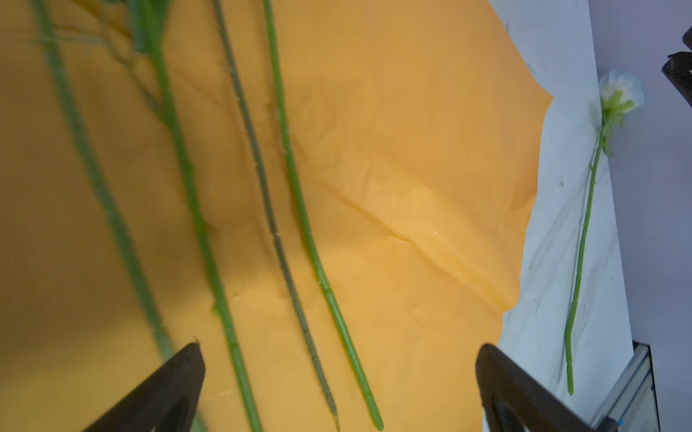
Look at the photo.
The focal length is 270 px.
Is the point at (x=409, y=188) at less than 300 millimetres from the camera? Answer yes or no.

yes

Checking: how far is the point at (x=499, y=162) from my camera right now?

approximately 288 millimetres

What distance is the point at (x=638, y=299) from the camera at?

approximately 512 millimetres

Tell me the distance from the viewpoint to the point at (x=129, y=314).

approximately 125 millimetres

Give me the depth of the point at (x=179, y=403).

approximately 83 millimetres

